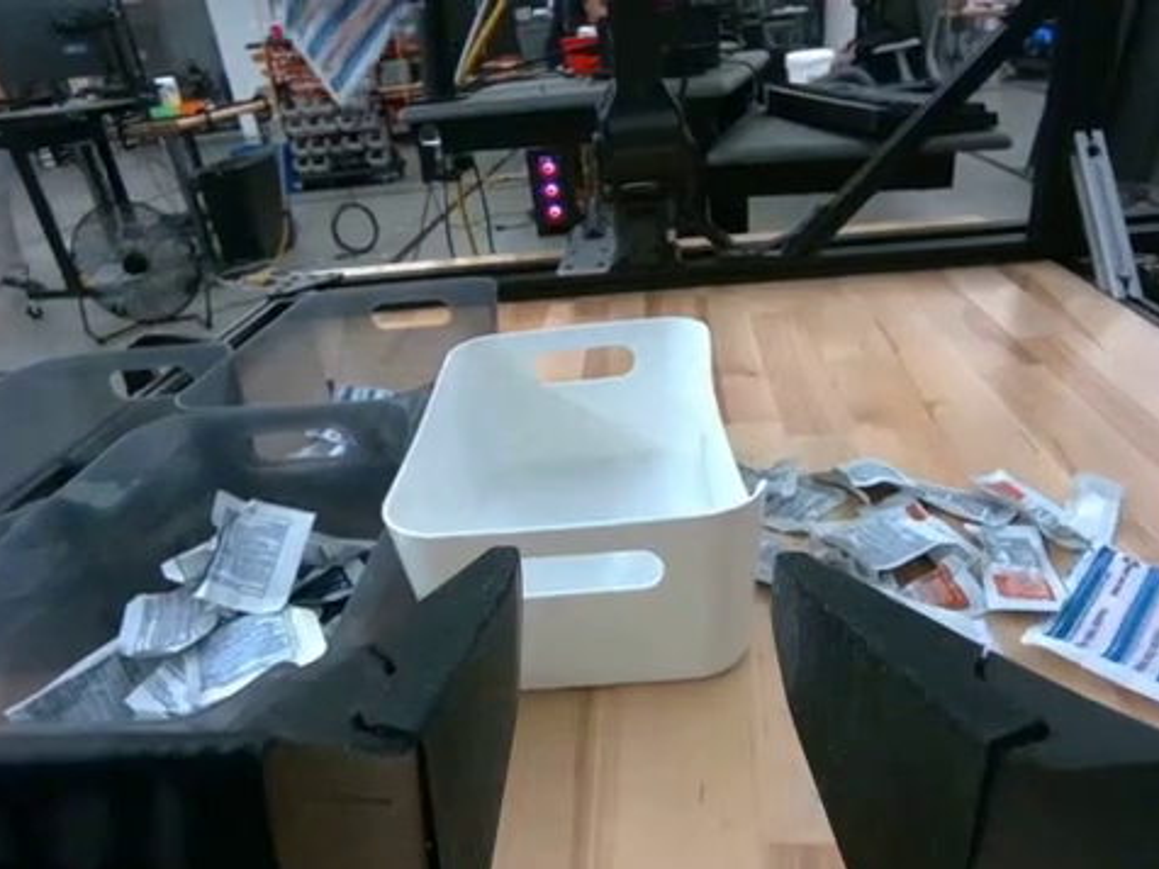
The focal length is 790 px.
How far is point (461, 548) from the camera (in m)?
0.264
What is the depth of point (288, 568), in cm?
32.2
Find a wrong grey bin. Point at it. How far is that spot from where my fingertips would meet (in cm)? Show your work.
Where the fingertips would meet: at (654, 584), depth: about 11.0 cm
Wrong grey bin: at (322, 342), depth: about 55.8 cm
Ahead = object depth - fingertip depth = 55.8 - 11.0 = 44.8 cm
Right of the fingertips: about -19.3 cm
Down from the fingertips: about -9.3 cm
Straight-line distance = sqrt(ahead^2 + right^2 + down^2) = sqrt(44.8^2 + (-19.3)^2 + (-9.3)^2) = 49.7 cm
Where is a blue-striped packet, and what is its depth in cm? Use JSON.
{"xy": [1140, 619], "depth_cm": 30.4}
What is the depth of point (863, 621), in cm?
8.2
